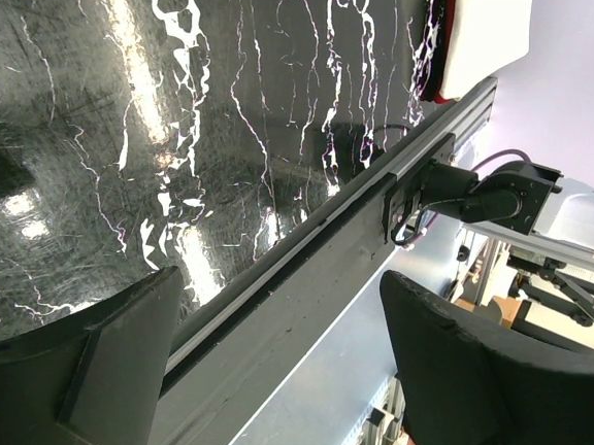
(1) Estimate how far from the lens the point at (193, 173) is. Use meters. Just the number.
Solution: 0.23
(2) dist the point at (352, 231) to the point at (190, 366)? Use meters. Just the number.
Solution: 0.21
(3) State how much farther from the camera the point at (441, 242) is than the point at (190, 366). Use meters. Just the number.
Solution: 0.48
(4) How far away from the viewer does the point at (437, 418) sit? Use meters. Just the number.
Solution: 0.09
(5) which one closer to camera, the point at (217, 420) or the point at (352, 231)?
Solution: point at (217, 420)
(6) The point at (291, 311) is how far from the camera? Use meters. Just the number.
Solution: 0.37
